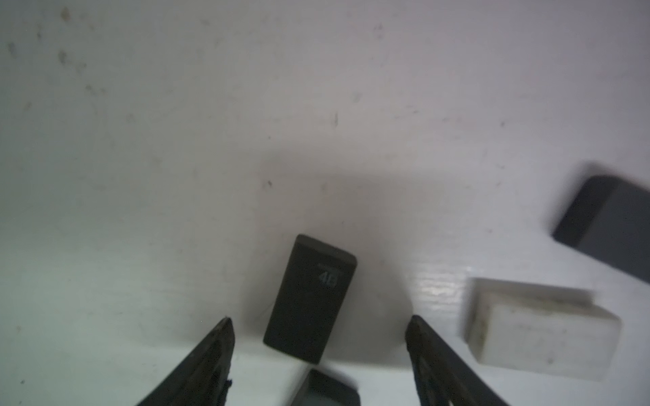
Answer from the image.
What's the distance from my viewpoint to the spot at (446, 312)? Tell me briefly. Answer: That's 0.092 m.
Estimate depth: the spot at (179, 106). Tell me briefly. Answer: I'd say 0.086 m.
So how far away from us is the spot at (324, 129) in this picture? Tell me briefly. Answer: The camera is 0.082 m from the spot at (324, 129).
Tell me the distance from the viewpoint to the spot at (140, 108). Tell me briefly. Answer: It's 0.087 m away.
